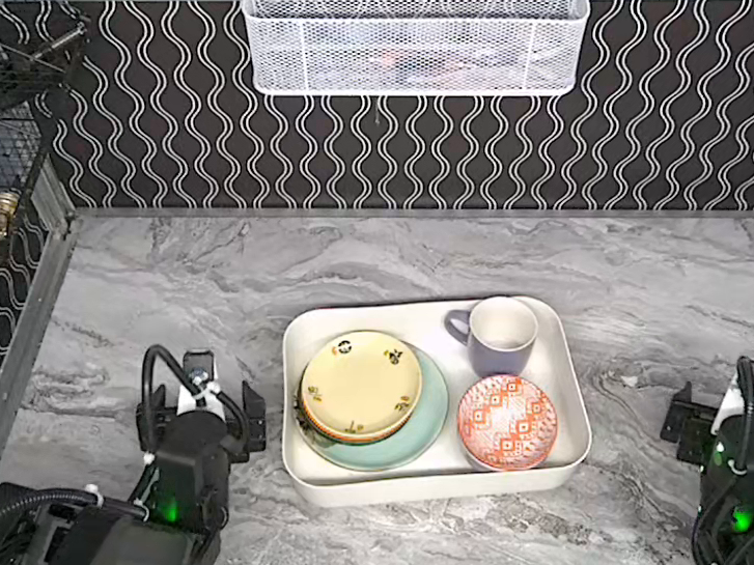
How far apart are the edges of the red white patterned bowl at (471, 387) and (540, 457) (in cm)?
11.7
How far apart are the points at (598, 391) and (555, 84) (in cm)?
40.1
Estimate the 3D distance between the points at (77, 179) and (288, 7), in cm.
48.9
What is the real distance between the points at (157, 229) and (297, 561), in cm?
57.8
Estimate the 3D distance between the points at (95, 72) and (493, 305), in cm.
63.4
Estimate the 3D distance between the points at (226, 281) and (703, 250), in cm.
72.7
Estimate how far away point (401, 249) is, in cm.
118.4
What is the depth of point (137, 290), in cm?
113.3
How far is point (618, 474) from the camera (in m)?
0.95
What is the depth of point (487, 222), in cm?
122.2
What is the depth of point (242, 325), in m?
1.10
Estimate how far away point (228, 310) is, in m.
1.11
